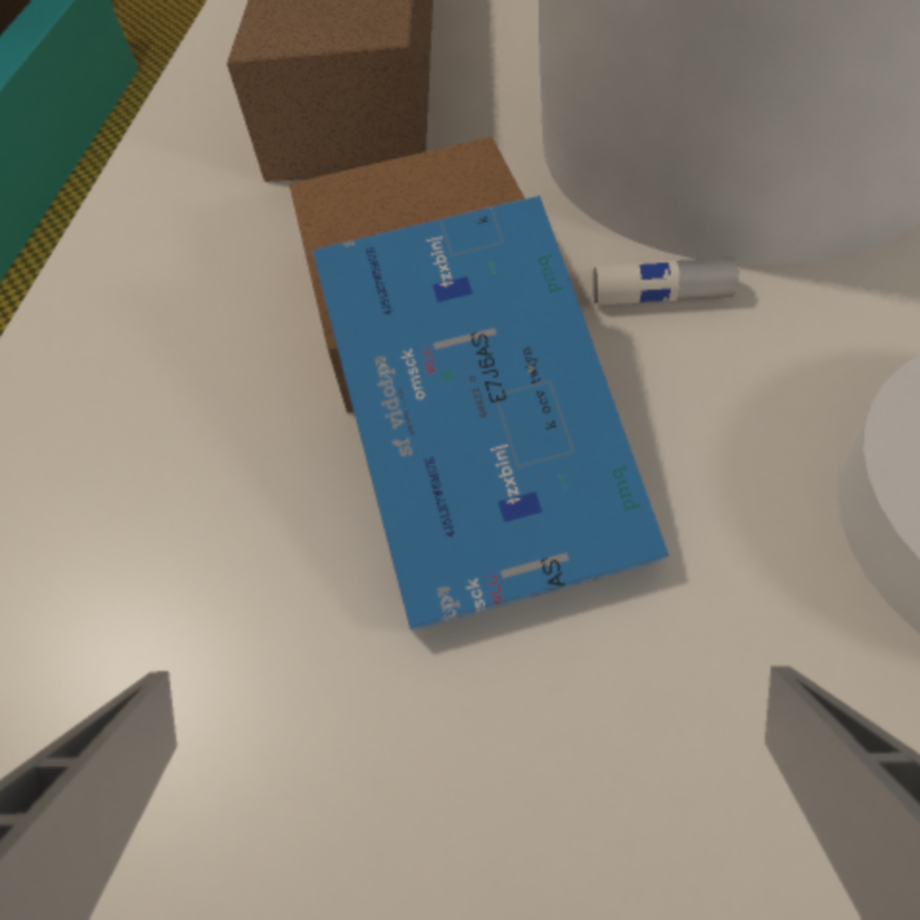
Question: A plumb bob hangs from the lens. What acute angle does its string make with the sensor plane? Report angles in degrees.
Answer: Roughly 54°

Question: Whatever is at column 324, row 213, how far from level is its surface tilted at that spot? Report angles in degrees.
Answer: Roughly 0°

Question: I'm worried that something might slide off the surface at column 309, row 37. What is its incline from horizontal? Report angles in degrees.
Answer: Roughly 0°

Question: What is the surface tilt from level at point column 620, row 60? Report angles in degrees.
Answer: Roughly 89°

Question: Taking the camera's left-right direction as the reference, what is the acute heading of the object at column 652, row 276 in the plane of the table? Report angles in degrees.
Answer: Roughly 0°

